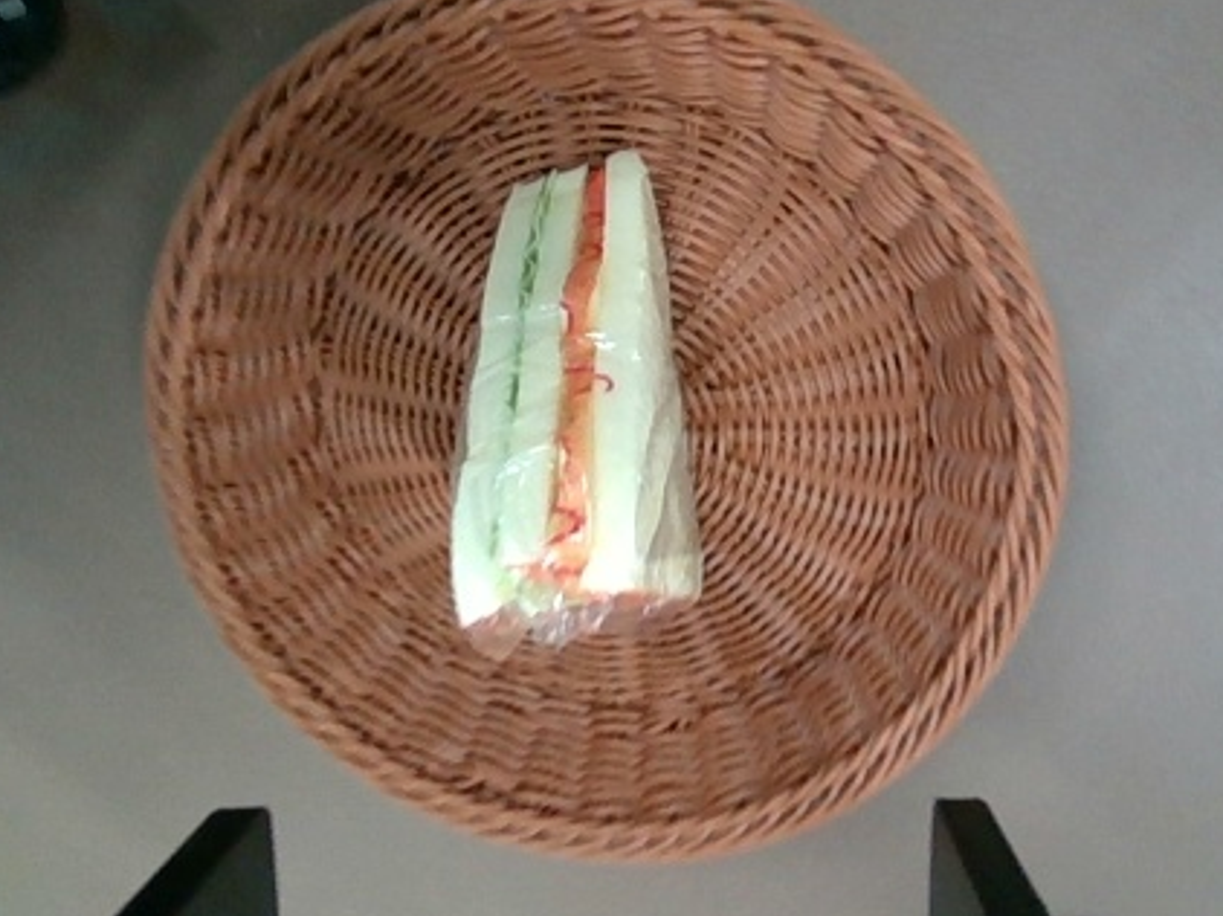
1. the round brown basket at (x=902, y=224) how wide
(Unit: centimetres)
28.9 cm
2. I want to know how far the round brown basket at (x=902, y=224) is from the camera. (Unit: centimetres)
35.0 cm
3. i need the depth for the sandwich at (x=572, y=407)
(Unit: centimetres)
31.1 cm
